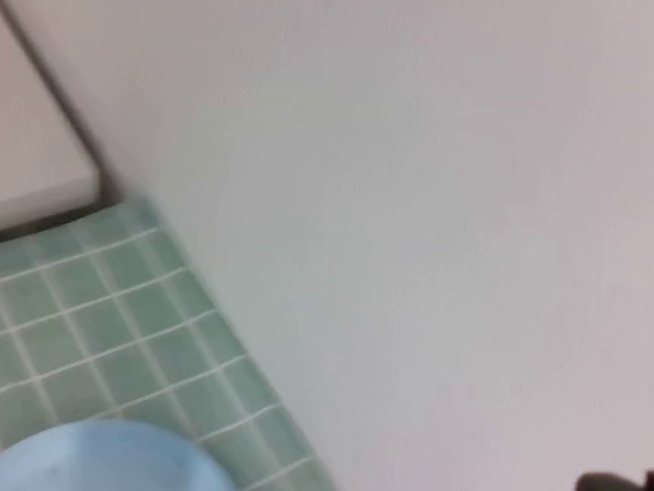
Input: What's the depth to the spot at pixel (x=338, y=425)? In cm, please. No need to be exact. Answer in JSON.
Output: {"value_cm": 60}
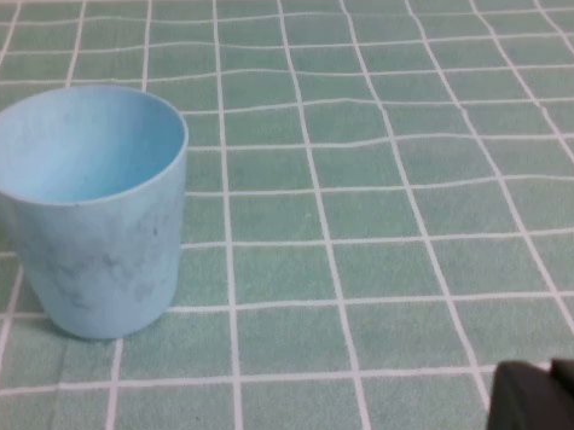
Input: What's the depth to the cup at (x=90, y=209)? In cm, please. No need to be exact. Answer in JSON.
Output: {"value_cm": 25}
